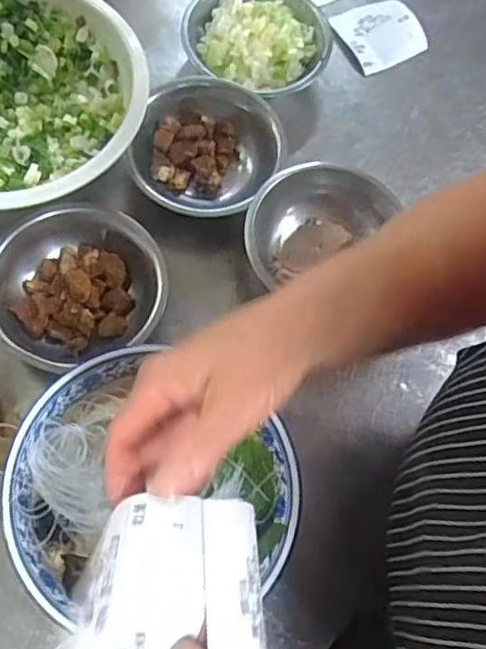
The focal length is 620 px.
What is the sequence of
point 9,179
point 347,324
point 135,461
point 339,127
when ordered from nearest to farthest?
point 135,461 → point 347,324 → point 9,179 → point 339,127

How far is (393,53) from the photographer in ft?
1.965

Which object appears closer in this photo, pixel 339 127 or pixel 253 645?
pixel 253 645

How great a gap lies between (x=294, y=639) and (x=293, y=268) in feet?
0.878

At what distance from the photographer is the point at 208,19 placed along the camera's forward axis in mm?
556

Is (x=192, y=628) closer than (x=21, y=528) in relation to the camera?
Yes

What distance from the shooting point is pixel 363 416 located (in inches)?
18.98

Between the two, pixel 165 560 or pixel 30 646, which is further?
pixel 30 646

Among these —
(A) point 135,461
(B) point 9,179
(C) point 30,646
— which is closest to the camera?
(A) point 135,461

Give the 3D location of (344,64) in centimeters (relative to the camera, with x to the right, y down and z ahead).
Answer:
(9.4, -24.6, 58.4)

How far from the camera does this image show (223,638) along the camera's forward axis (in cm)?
26.3

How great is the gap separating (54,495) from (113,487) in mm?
90

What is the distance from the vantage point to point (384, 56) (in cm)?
60.0

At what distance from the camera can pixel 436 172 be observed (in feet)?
1.849

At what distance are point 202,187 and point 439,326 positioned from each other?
0.790ft

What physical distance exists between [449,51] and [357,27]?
94mm

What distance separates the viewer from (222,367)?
0.282 metres

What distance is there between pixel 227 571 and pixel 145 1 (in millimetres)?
541

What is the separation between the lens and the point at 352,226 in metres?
0.511

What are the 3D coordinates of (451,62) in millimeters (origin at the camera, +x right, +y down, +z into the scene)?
(202, -256, 610)

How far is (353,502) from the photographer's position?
46.6cm

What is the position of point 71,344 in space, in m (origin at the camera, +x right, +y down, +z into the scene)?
(-0.126, 0.014, 0.450)

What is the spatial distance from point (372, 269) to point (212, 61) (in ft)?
1.001
